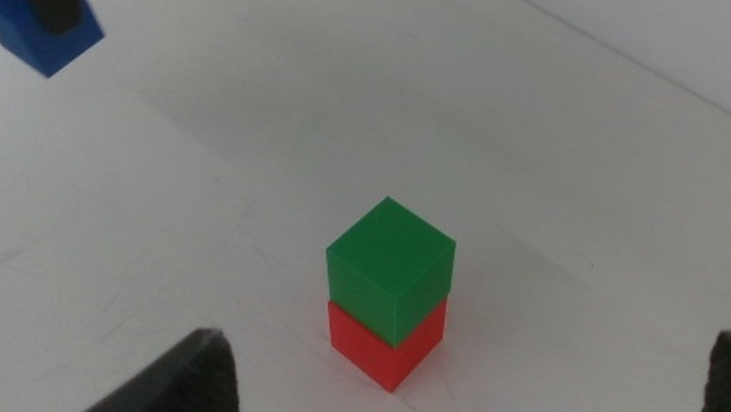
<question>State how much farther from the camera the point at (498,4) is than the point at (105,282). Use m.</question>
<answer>0.177 m.</answer>
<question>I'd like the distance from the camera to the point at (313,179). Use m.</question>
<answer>0.572 m.</answer>
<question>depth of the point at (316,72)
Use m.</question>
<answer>0.639 m.</answer>
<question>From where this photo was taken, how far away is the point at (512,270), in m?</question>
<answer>0.526 m.</answer>
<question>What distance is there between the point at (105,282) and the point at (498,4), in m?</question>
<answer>0.412 m.</answer>
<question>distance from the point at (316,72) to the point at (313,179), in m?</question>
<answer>0.112 m.</answer>
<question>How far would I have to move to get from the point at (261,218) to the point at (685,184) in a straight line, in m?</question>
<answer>0.317 m.</answer>
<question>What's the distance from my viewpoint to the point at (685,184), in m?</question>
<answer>0.574 m.</answer>
